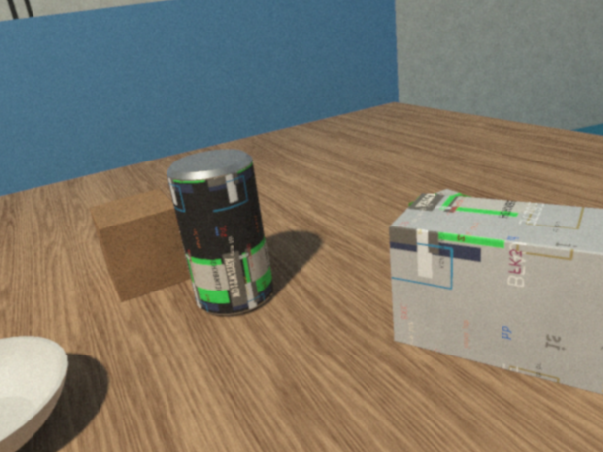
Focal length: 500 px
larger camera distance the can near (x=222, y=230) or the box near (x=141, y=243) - the box
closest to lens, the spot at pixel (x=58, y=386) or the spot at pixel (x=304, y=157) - the spot at pixel (x=58, y=386)
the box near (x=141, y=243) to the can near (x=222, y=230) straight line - 10.5 centimetres
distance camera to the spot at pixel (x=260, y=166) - 77.0 centimetres
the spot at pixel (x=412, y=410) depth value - 29.1 centimetres
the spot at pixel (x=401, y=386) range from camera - 30.9 centimetres
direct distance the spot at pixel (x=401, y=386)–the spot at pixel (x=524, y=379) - 7.2 centimetres
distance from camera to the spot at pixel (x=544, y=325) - 28.8 centimetres
